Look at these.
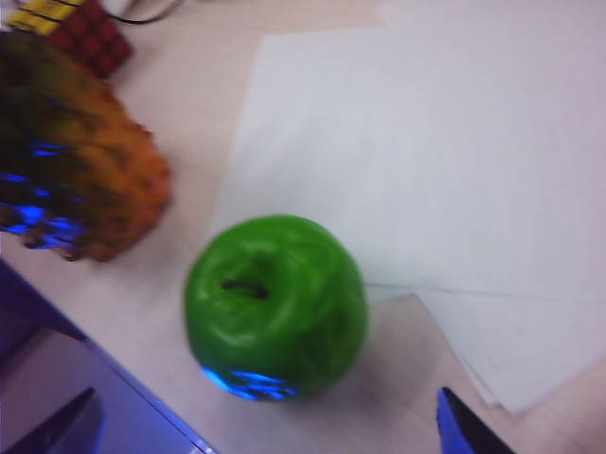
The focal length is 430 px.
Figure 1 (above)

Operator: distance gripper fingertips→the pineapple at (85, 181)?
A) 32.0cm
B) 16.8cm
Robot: B
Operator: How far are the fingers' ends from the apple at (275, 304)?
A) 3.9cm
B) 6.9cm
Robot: B
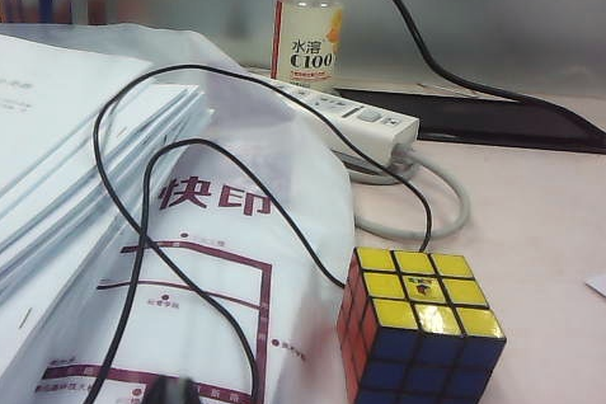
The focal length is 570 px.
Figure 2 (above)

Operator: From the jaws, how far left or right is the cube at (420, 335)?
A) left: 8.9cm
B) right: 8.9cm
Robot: B
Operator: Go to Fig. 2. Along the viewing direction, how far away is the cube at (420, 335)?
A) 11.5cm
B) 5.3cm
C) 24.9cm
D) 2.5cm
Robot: C
